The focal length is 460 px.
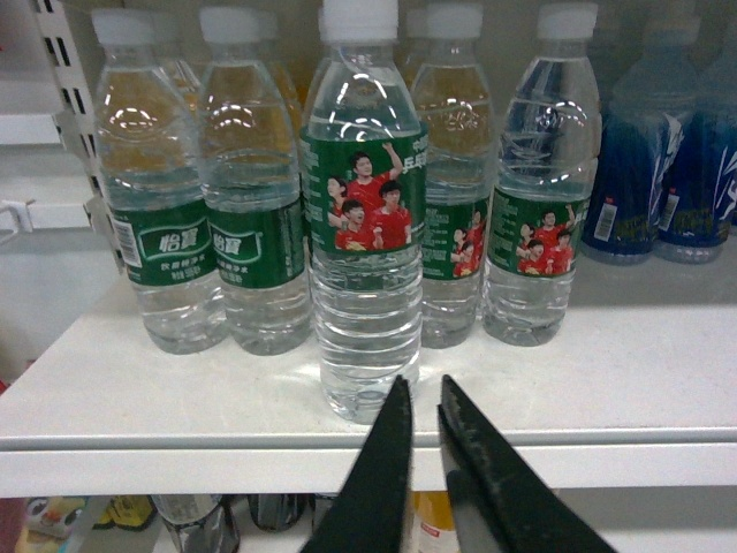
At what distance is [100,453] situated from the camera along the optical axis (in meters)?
0.270

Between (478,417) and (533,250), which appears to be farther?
(533,250)

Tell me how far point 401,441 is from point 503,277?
267 mm

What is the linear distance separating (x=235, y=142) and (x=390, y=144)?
12.1 cm

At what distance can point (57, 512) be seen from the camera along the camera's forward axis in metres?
0.455

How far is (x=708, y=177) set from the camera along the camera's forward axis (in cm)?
42.3

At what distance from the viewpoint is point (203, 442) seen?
27.7cm

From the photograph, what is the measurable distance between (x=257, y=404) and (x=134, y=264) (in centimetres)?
12.4

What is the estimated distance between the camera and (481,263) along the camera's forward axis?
1.121 feet

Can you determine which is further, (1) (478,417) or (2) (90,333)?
(2) (90,333)

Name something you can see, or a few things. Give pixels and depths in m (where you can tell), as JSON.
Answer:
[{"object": "white shelf", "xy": [645, 370], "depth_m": 0.325}, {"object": "clear ribbed green-labelled water bottle", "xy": [364, 219]}]

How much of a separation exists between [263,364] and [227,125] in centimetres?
16.4

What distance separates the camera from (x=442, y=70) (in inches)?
10.57

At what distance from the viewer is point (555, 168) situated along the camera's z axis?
28.3 cm

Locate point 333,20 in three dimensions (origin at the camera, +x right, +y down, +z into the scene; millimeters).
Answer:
(-20, -118, 201)

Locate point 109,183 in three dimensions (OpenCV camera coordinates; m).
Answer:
(-0.164, -0.064, 0.280)

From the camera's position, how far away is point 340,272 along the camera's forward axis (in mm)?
226

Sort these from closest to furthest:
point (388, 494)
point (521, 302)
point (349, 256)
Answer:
1. point (388, 494)
2. point (349, 256)
3. point (521, 302)
